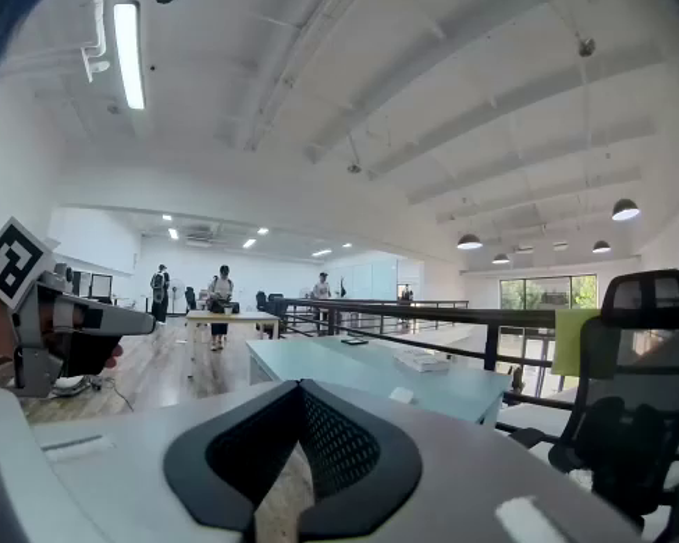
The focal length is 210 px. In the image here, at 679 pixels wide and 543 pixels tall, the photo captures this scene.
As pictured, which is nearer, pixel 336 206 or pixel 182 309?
pixel 336 206

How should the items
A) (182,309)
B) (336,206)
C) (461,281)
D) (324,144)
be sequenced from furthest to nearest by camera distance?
1. (461,281)
2. (182,309)
3. (336,206)
4. (324,144)

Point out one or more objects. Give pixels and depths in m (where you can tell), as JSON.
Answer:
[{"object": "black railing", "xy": [443, 315], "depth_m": 1.130}, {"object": "beamed white ceiling", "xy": [413, 71]}]

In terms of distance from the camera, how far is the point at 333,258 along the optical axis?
551.2 centimetres

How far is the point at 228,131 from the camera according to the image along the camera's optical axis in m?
2.525

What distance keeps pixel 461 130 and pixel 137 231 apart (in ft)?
26.069

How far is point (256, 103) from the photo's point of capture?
2085 mm

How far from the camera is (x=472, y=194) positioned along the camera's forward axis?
4.441 metres

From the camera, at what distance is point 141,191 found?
6.621 ft

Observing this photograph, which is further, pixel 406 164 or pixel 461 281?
pixel 461 281

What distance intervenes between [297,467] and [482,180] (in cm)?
519.0

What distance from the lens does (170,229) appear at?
181.10 inches

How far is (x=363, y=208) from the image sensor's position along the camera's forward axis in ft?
14.159

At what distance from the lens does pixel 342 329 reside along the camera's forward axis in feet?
6.057

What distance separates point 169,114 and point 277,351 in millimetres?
3369

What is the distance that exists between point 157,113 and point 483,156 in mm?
5389

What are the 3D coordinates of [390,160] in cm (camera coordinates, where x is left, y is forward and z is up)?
(-103.1, 383.1, 213.4)

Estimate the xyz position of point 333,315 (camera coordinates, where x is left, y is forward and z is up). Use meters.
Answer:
(0.055, 2.002, -0.425)
